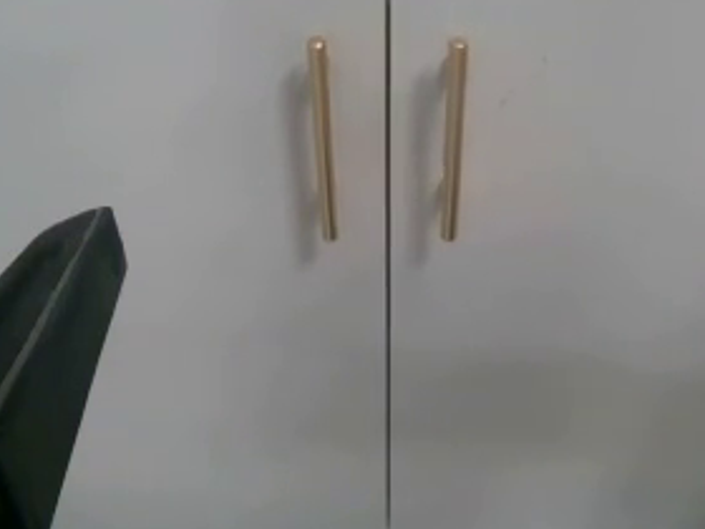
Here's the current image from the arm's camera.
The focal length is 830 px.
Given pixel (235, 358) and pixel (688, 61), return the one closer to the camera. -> Pretty sure it's pixel (688, 61).
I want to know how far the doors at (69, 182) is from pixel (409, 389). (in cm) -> Around 34.1cm, point to point.
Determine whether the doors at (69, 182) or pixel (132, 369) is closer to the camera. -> The doors at (69, 182), I think.
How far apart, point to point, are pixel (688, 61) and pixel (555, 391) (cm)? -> Somewhere around 33.6cm.
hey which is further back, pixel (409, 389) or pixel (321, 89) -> Pixel (409, 389), I'd say.
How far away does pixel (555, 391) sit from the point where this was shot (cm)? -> 73.5cm from the camera.
